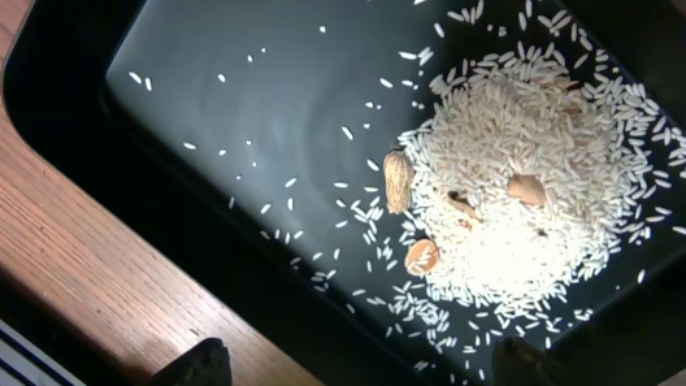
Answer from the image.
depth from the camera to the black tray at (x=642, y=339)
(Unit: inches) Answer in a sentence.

The camera sees the black tray at (x=642, y=339) at a depth of 7.1 inches.

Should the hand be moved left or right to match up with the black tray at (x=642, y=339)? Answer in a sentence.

To reach the black tray at (x=642, y=339), the hand has to go right.

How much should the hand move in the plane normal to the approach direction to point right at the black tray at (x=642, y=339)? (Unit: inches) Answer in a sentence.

The alignment correction needed for the black tray at (x=642, y=339) in the gripper frame is 4.9 inches right and 2.3 inches down.

